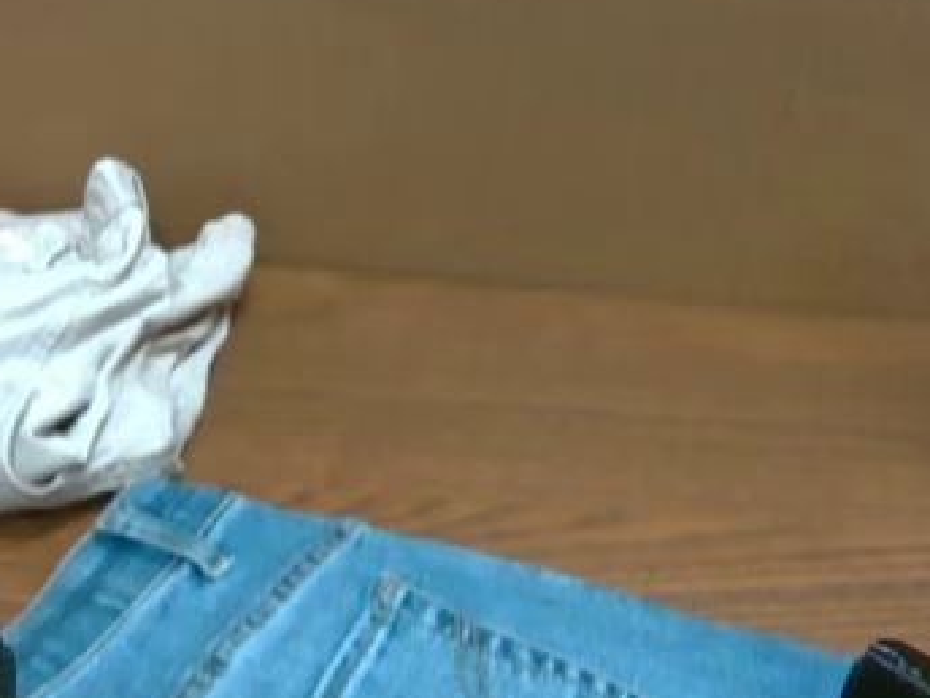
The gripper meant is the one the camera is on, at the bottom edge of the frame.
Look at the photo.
The denim at (309, 680), left of the hand or right of it? -> left
Find the gripper-frame vertical offset from the pointing axis to the denim at (309, 680). (in cm) -> down: 13.8 centimeters
How deep is the denim at (309, 680) relative to the fingertips, in the gripper's pointing direction, in cm? -> about 13.2 centimeters
